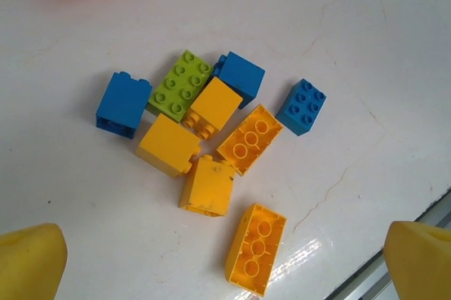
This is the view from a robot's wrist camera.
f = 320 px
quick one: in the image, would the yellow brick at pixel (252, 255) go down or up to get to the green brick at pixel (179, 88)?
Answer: Up.
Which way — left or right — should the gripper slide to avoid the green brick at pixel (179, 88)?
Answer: Right.
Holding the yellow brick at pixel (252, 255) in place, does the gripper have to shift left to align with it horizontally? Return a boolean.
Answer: False
